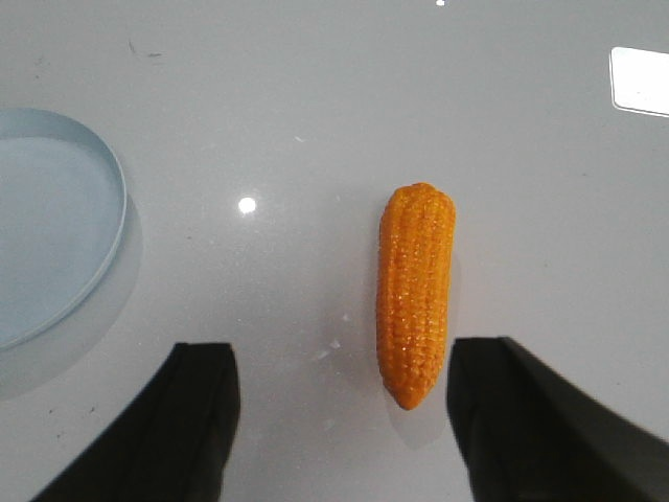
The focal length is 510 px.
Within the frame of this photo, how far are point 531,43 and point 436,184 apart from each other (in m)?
0.171

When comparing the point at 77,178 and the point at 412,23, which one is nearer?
the point at 77,178

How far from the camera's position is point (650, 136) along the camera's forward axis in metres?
0.394

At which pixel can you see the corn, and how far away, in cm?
(416,294), 28.8 cm

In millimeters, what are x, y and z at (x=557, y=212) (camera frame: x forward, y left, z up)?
(361, -158, 18)

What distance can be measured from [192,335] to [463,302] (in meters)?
0.171

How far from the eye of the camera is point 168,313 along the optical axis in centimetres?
32.2

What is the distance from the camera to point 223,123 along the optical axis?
0.393 metres

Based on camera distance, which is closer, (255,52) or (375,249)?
(375,249)

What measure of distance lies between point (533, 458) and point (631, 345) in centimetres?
28.3

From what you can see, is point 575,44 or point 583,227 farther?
point 575,44

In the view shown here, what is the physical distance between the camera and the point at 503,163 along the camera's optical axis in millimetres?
380

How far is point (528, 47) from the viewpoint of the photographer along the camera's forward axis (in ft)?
1.430

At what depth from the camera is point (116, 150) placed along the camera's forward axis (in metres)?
0.379

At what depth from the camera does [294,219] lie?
0.355 meters

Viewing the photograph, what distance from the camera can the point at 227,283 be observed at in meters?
0.332

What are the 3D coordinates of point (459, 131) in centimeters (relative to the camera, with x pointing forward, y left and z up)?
(39.3, -9.8, 8.2)

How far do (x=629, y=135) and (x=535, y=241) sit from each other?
126 millimetres
